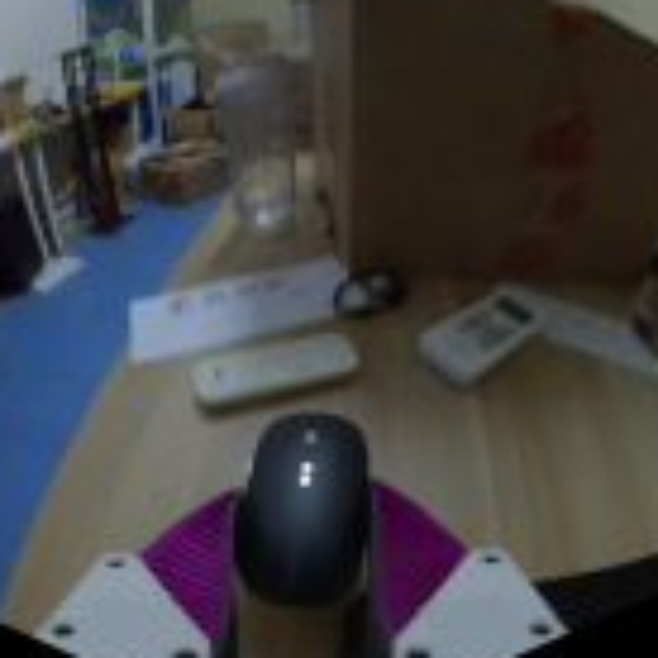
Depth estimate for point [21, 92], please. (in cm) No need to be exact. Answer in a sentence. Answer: The z-distance from the camera to point [21, 92] is 153 cm.
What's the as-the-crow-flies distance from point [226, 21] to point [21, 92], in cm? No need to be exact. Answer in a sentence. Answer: A straight line from point [226, 21] to point [21, 92] would be 159 cm long.
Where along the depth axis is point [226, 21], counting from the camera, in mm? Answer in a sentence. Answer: The z-distance from the camera to point [226, 21] is 2371 mm.
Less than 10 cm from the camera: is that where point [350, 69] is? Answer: no
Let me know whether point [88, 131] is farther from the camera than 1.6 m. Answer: yes
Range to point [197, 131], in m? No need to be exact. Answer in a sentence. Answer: Measured from the camera, point [197, 131] is 2.59 m away.
